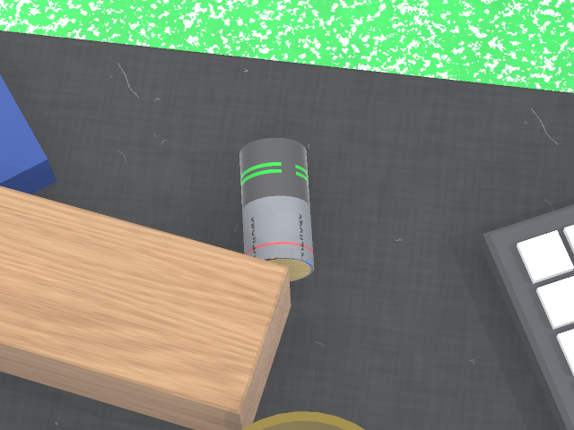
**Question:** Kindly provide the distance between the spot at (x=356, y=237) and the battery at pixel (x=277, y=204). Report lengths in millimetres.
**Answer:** 40 mm

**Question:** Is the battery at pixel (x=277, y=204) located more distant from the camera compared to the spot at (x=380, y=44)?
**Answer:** nope

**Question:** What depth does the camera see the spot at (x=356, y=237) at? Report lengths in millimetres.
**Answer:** 540 mm

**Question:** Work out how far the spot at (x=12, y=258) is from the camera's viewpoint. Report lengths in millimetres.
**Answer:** 493 mm

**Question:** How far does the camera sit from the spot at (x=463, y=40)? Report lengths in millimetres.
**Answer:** 1335 mm

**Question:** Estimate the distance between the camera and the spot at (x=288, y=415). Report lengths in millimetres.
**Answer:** 430 mm

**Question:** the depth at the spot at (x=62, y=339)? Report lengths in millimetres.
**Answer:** 480 mm

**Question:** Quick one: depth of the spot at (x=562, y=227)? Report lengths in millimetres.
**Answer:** 524 mm

